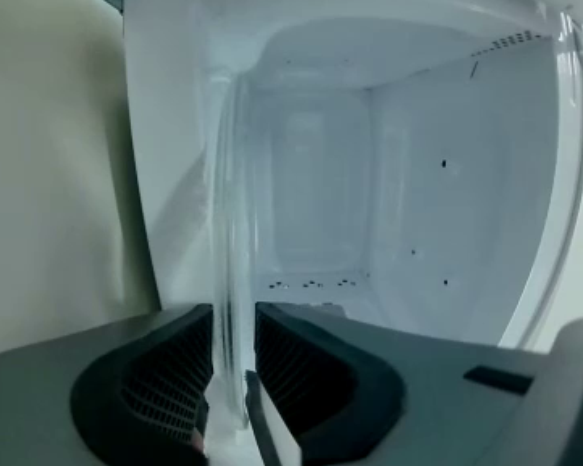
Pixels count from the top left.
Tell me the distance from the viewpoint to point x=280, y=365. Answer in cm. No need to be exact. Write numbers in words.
nine centimetres
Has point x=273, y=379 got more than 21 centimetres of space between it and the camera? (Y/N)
N
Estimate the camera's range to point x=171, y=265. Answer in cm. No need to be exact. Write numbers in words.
ten centimetres
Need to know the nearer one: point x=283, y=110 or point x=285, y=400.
point x=285, y=400
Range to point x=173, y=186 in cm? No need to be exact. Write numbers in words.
nine centimetres
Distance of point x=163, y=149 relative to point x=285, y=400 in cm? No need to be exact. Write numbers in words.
eleven centimetres
